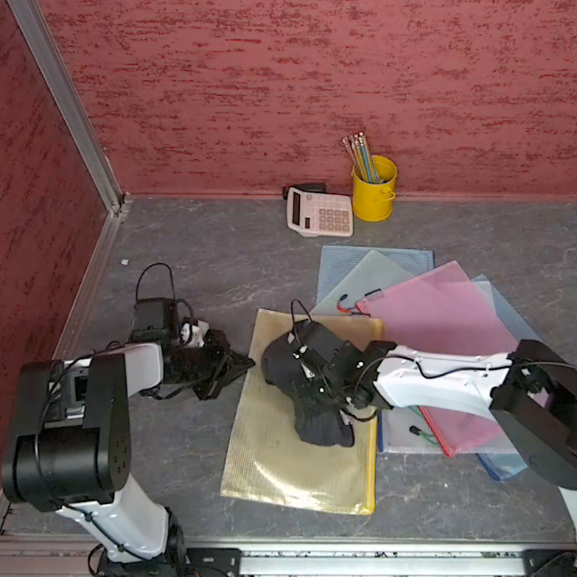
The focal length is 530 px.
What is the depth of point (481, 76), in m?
1.007
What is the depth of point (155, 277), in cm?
109.3
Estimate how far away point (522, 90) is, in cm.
103.7
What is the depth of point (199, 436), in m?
0.885
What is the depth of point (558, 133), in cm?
111.6
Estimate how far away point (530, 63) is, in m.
0.991
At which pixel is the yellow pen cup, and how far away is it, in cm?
(372, 203), 115.9 cm
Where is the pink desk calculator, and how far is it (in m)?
(314, 211), 1.177 m
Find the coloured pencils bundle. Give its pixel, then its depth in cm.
(356, 144), 109.7 cm
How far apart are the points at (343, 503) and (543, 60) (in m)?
0.843
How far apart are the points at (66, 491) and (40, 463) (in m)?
0.033
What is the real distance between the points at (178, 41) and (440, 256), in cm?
65.8
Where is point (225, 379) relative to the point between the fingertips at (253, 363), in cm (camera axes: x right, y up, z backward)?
-3.2, -0.9, 7.6
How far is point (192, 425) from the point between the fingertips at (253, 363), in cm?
14.1
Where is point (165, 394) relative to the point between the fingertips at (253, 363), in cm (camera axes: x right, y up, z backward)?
-10.9, -1.8, 13.5
